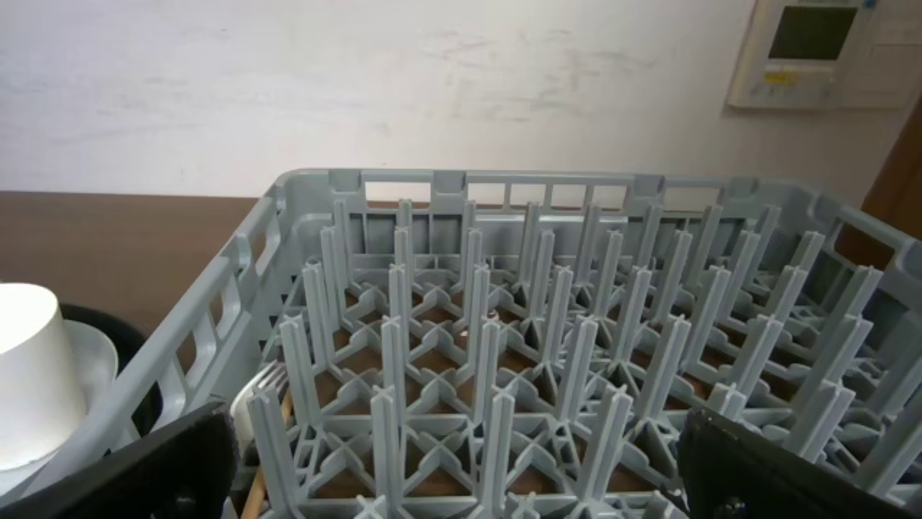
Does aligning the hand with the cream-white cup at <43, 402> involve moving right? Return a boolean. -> False
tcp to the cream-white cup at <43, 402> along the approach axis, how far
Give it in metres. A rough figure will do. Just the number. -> 0.12
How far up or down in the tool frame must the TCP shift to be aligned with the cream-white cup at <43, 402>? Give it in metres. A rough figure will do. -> 0.10 down
